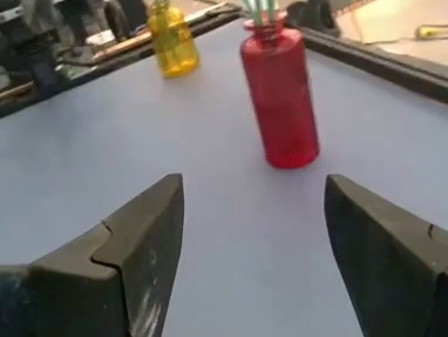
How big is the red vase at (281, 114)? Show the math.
Real size ≈ 12.9 cm
Edge pixels: (268, 23), (289, 167)
Size in pixels = √((289 − 268)² + (167 − 23)²) = 146 px
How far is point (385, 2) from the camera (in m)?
2.98
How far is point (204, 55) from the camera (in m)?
0.63
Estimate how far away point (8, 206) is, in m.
0.41
